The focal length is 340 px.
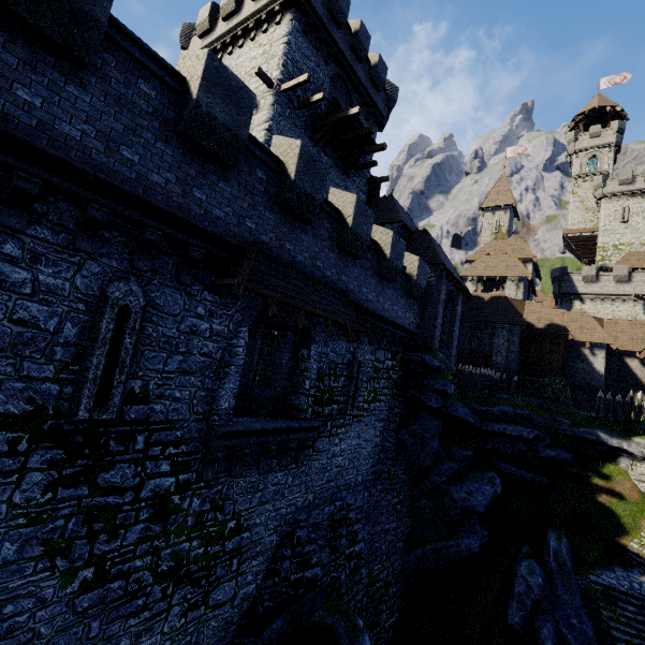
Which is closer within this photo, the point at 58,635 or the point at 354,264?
the point at 58,635

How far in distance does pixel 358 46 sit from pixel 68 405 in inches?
973

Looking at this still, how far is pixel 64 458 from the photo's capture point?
614 cm

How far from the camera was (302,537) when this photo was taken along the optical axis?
37.9ft

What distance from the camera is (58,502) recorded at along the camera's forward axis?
20.1ft

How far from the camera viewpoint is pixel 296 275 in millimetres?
9876

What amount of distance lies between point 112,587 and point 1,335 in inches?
214

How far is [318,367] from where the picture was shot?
12.0 m

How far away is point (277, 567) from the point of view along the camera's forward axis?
35.5 ft

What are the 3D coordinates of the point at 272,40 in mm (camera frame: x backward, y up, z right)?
(-18037, 15094, -2702)

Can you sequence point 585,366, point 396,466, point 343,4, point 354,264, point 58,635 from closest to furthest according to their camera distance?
point 58,635 < point 354,264 < point 396,466 < point 343,4 < point 585,366

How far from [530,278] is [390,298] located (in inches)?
988

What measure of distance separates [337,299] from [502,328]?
2216 centimetres

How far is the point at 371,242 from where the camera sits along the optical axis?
1373 centimetres

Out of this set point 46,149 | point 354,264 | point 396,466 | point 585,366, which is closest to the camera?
point 46,149

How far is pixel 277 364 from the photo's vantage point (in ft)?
36.4

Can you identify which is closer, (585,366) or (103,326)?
(103,326)

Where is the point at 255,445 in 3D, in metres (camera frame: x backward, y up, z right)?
(-9.87, -3.52, -1.90)

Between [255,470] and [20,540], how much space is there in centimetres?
525

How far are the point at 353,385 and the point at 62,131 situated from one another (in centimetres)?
1137

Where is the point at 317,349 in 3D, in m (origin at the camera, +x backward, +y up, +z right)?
(-11.87, -0.92, -0.19)

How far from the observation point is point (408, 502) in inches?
699

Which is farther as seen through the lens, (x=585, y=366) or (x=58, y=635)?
(x=585, y=366)
